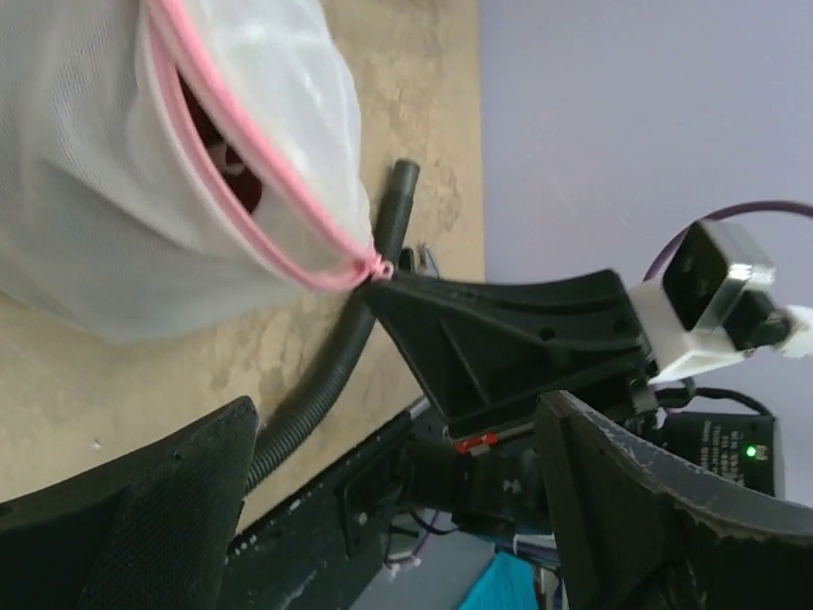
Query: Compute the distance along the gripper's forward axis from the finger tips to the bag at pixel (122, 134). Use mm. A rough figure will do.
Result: 50 millimeters
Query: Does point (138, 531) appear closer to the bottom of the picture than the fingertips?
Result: Yes
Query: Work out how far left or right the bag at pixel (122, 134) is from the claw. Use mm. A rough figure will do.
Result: Left 75 millimeters
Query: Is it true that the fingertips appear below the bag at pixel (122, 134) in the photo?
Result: Yes
